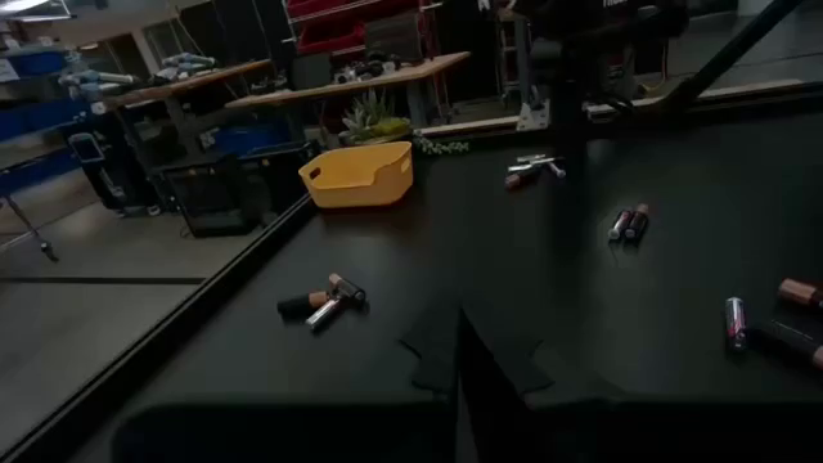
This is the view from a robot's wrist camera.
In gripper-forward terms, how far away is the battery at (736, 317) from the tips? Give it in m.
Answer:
0.134 meters
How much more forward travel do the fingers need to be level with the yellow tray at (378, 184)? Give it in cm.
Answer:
43.0 centimeters
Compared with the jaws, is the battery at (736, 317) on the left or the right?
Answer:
right
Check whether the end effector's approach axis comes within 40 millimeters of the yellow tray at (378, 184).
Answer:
no
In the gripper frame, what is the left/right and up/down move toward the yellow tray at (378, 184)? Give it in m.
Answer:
left: 0.058 meters and down: 0.067 meters
